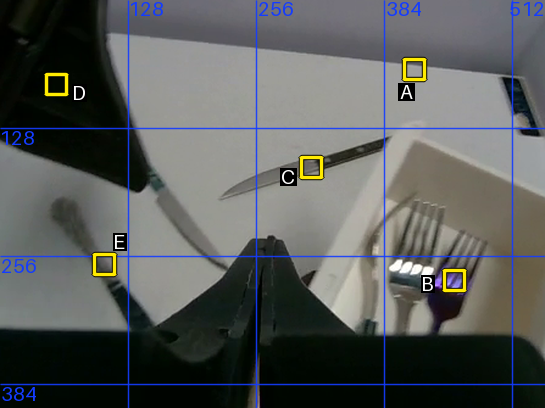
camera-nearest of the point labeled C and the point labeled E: point labeled E
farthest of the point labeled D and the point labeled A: point labeled A
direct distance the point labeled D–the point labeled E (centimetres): 26.9
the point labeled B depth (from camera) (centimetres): 31.2
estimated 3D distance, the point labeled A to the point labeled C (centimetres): 24.5
